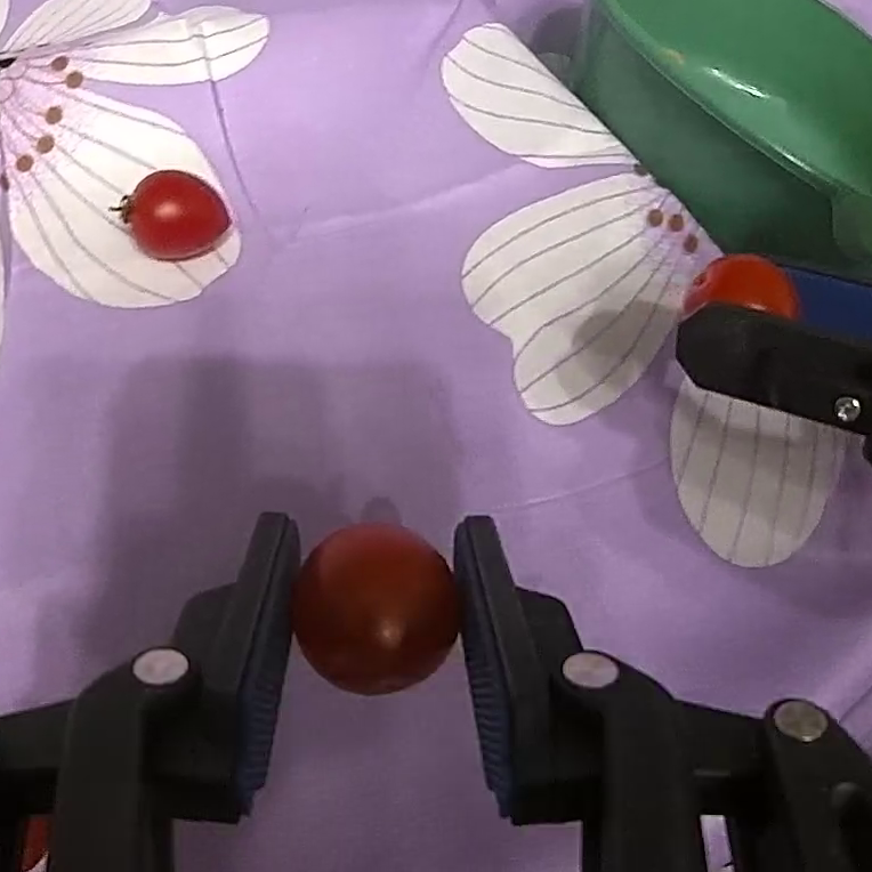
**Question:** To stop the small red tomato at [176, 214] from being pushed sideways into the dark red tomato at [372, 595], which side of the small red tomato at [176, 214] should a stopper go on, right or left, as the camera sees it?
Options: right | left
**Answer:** right

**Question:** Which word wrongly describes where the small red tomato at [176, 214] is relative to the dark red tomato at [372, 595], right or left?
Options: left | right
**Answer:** right

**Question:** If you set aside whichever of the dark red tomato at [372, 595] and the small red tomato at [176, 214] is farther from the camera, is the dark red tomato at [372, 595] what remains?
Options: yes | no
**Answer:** yes

